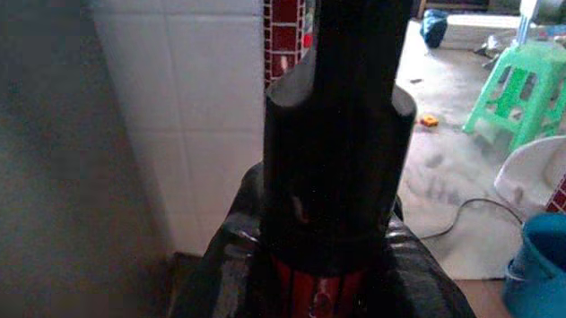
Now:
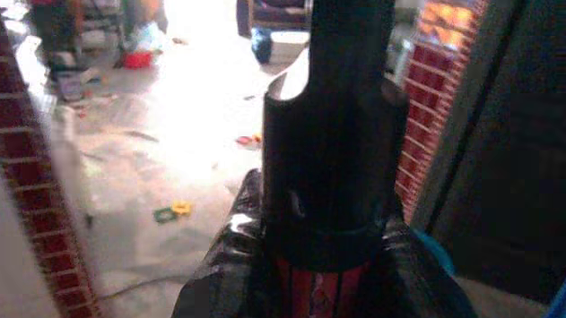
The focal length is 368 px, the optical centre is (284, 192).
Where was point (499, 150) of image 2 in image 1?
out of view
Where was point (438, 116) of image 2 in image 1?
out of view
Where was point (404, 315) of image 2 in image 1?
on the gripper
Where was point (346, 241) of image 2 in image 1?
on the gripper
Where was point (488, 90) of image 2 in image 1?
out of view
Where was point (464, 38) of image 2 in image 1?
out of view
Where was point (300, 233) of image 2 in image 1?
on the gripper
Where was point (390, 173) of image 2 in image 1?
on the gripper
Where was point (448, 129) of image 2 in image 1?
out of view
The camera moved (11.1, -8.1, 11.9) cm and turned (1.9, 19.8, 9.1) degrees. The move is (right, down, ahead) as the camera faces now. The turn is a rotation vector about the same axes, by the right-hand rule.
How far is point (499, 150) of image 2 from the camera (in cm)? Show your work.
Match in image 1: out of view, so can't triangulate
Estimated depth ≈ 95.8 cm
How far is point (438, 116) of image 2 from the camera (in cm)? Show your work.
Match in image 1: out of view, so can't triangulate
Estimated depth ≈ 91.7 cm
